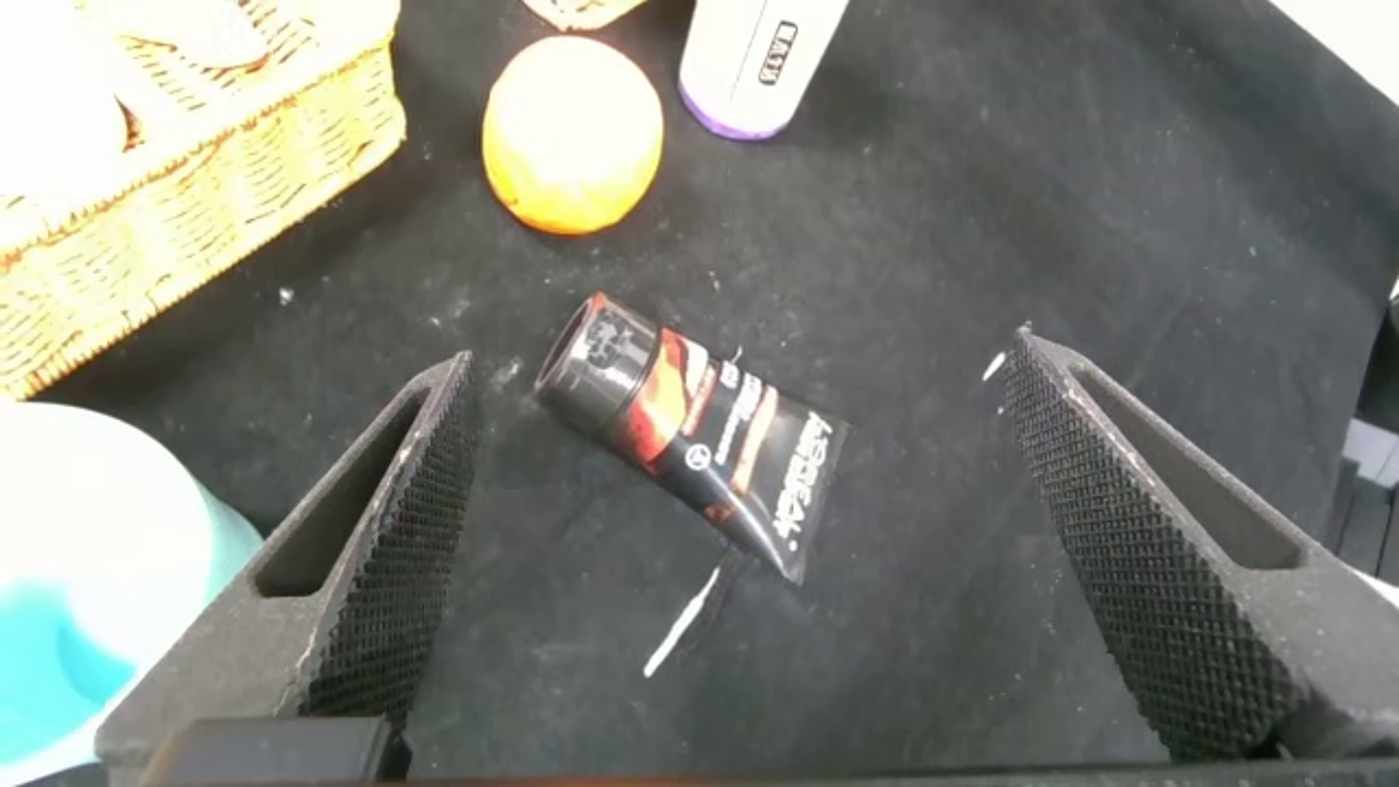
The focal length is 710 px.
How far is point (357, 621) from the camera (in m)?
0.075
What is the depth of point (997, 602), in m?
0.306
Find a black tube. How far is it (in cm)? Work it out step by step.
Pixel: (731, 444)
Edges: (662, 485), (741, 369)
Size in the image = √((741 − 662)² + (485 − 369)²) = 140 px
Actual size ≈ 5.5 cm
Distance from the camera = focal length × actual size ÷ size in the image = 710 × 5.5 ÷ 140 = 27.9 cm
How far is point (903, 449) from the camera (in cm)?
32.2
